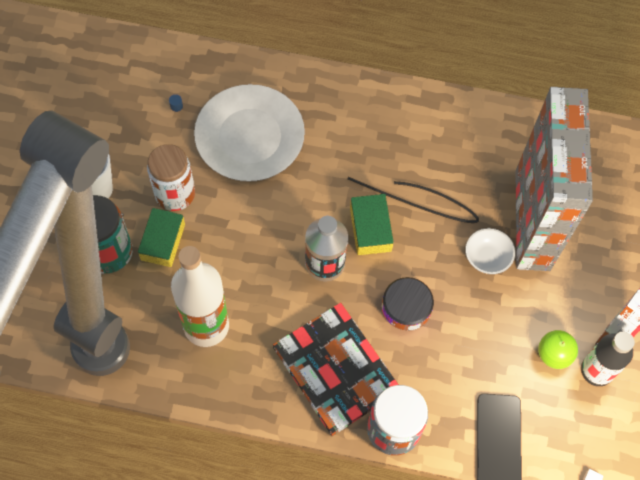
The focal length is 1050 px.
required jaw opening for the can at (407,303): 0.3 feet
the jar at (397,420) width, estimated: 0.3 feet
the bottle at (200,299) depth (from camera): 5.1 feet
